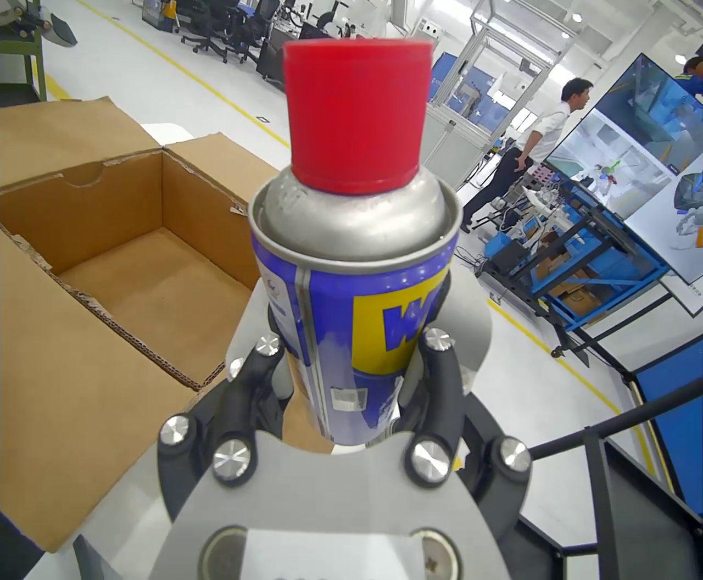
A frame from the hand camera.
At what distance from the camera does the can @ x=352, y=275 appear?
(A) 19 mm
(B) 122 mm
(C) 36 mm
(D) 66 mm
D
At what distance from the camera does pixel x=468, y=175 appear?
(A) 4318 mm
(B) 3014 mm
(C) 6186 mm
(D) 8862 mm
B
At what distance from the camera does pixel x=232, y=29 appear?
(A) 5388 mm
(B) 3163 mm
B
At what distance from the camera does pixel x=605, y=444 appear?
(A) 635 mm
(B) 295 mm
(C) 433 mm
C
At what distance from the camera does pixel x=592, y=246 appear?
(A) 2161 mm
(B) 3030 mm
A
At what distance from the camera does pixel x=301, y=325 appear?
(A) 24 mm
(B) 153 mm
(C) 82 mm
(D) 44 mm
C
